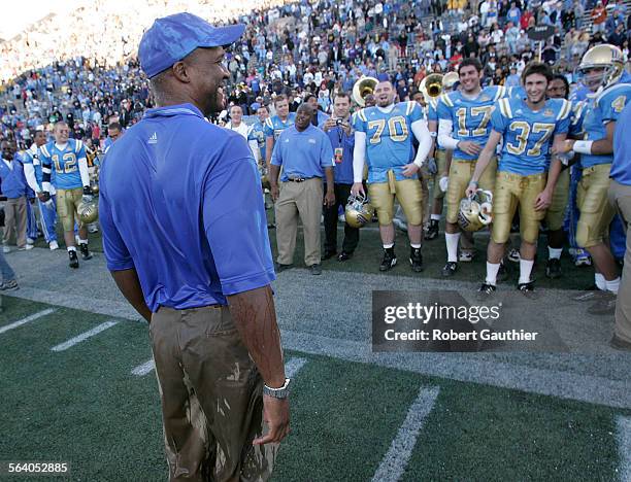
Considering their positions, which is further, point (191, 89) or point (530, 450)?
point (530, 450)

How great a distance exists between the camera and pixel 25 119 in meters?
29.8

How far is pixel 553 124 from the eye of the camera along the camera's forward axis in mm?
3998

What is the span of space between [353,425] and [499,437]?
2.58 feet

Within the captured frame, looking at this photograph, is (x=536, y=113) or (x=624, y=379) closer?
(x=624, y=379)

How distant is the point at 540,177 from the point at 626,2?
14.8 meters

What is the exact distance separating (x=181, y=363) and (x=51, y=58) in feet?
157

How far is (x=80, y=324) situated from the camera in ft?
14.9

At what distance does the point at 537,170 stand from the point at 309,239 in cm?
255

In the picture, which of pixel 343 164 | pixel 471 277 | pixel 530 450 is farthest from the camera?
pixel 343 164

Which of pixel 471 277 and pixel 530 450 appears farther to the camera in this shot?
pixel 471 277

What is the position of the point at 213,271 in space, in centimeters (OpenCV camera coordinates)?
(-30, 9, 139)

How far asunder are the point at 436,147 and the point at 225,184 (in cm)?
604

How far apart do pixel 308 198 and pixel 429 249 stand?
5.44 ft

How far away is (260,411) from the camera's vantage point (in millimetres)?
1477

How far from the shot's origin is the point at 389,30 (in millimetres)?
21359

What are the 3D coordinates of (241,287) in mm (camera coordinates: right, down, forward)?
(-191, 121, 1213)

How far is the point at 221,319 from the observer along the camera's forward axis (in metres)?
1.39

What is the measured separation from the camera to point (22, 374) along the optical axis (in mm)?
3674

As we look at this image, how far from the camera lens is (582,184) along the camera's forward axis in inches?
164

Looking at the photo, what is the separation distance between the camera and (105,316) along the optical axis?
4.68m

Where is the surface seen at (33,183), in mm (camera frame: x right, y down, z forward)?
(-4491, -911, 7469)

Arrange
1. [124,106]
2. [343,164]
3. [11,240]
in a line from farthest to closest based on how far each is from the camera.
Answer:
[124,106] > [11,240] > [343,164]
